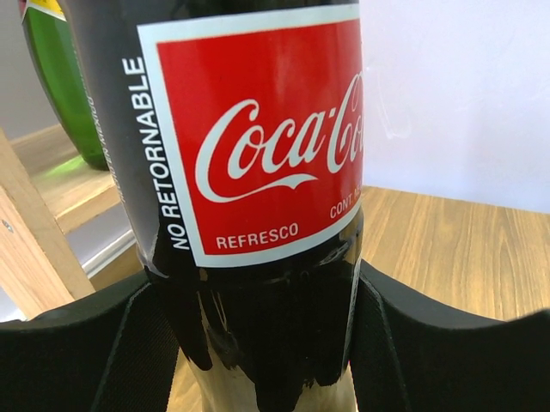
[request] Depth estimate for the point at (233, 286), please. Use inches. Leave out the unit.
[reply] 2.9
[request] How far back from the lens is the point at (154, 180) in inches? Leave out the unit.
[reply] 2.6
[request] What's the depth to the point at (378, 158) in inches? Leave out the unit.
[reply] 24.9
[request] depth of the point at (136, 352) relative to the point at (243, 135), how much more
Use inches. Leave out the unit.
[reply] 1.1
[request] please estimate depth for the point at (333, 246)
Use inches. Leave out the unit.
[reply] 3.1
[request] Estimate the camera's range to the point at (322, 52). Use inches. Leave out the unit.
[reply] 2.4
